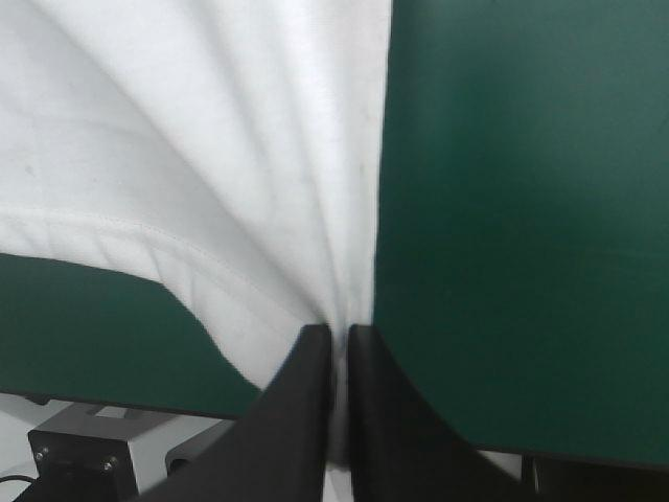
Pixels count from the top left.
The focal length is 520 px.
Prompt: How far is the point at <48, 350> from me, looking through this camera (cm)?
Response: The depth is 21.6 centimetres.

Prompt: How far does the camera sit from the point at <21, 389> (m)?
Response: Somewhere near 0.227 metres.

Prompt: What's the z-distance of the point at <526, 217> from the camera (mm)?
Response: The point at <526, 217> sits about 154 millimetres away.

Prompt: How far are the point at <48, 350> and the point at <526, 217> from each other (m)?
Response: Just about 0.194 metres.

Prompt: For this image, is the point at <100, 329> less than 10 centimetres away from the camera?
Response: No.

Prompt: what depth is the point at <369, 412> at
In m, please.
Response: Depth: 0.082 metres.

